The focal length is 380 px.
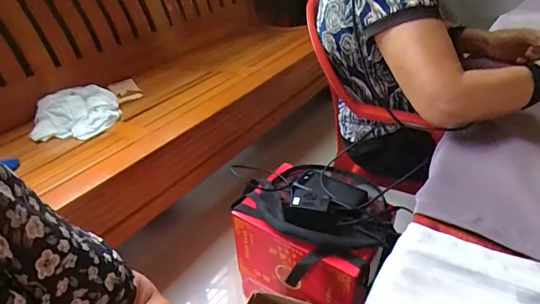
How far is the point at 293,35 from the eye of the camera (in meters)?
1.39

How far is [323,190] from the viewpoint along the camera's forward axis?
762mm

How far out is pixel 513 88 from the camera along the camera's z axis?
56.4 cm

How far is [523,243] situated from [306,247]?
1.180ft

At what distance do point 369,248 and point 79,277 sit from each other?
0.56m

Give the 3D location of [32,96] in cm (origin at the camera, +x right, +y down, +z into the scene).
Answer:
(-67.1, -15.6, 106.2)

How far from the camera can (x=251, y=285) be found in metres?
0.91

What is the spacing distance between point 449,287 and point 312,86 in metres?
1.11

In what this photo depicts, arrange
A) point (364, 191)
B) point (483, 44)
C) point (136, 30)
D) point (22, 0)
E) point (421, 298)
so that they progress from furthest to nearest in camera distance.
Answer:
point (136, 30), point (22, 0), point (483, 44), point (364, 191), point (421, 298)

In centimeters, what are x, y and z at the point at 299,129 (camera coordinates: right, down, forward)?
(10.7, -8.2, 134.4)

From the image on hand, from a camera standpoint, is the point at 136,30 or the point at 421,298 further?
the point at 136,30

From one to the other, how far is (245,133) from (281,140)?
0.16 meters

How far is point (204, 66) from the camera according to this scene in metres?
1.24

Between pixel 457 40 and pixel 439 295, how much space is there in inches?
29.10

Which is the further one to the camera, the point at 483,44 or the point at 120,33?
the point at 120,33

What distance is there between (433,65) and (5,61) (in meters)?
1.09

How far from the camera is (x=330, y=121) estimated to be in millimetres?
1335

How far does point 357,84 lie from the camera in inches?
29.82

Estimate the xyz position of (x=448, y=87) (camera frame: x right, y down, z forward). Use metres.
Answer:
(0.275, -0.100, 0.580)

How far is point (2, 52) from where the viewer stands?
1.03m

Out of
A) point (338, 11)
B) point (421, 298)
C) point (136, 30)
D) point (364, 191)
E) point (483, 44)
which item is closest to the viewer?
point (421, 298)

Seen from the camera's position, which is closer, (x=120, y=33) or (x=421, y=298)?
(x=421, y=298)

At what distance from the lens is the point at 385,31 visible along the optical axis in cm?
62.1
